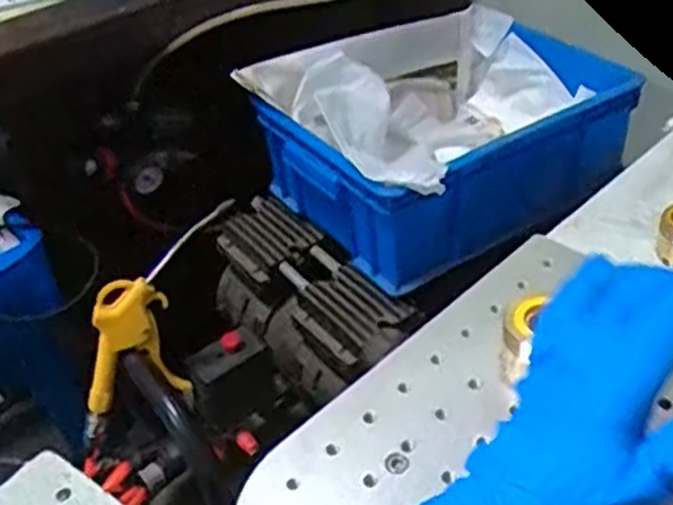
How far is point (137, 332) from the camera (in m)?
0.73
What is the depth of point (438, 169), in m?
0.80
